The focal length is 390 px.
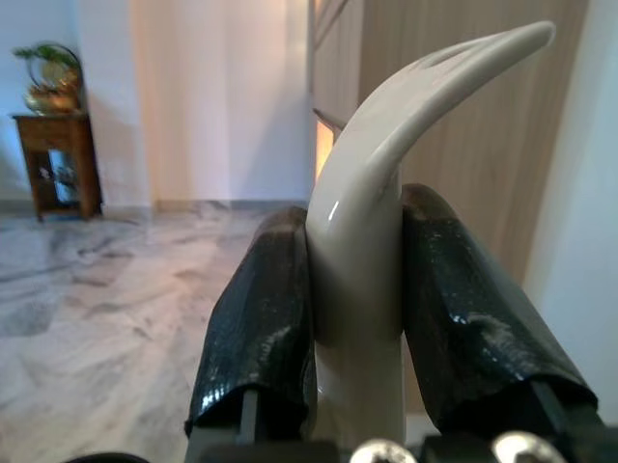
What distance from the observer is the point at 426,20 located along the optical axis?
845 mm

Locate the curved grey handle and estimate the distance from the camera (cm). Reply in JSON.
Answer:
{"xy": [386, 193], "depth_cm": 7.3}

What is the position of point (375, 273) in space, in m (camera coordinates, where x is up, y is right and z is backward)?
(-0.009, 0.012, -0.075)

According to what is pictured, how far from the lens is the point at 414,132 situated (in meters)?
0.069

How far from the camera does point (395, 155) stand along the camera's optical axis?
0.070m

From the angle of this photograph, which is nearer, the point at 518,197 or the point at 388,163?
the point at 388,163

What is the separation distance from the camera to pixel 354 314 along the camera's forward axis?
0.257ft

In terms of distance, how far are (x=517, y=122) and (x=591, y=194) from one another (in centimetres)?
23.7

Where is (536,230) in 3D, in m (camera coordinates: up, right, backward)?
(-0.007, 0.610, -1.054)

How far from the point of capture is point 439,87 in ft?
0.218

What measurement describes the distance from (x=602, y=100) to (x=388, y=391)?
3.537 ft

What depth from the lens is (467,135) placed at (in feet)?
3.110

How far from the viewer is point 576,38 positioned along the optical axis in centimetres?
87.2

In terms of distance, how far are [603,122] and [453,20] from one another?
41.7 centimetres

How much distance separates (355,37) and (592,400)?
93.5cm

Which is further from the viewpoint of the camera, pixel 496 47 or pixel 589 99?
pixel 589 99

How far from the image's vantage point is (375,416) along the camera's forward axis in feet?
0.284

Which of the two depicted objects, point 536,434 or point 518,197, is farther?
point 518,197
